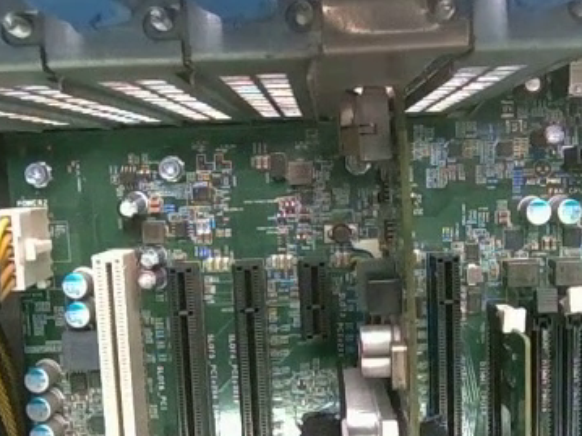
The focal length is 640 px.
1. Depth reading at pixel <114, 287>?
Options: 51 mm | 124 mm | 80 mm | 194 mm
194 mm
2. Depth reading at pixel <516, 57>?
Options: 162 mm | 99 mm
99 mm
3. Depth reading at pixel <498, 355>?
Options: 392 mm | 196 mm
196 mm
4. Depth reading at pixel <28, 375>?
Options: 205 mm | 351 mm
205 mm
5. Depth reading at pixel <574, 200>?
Options: 195 mm | 44 mm | 93 mm
195 mm
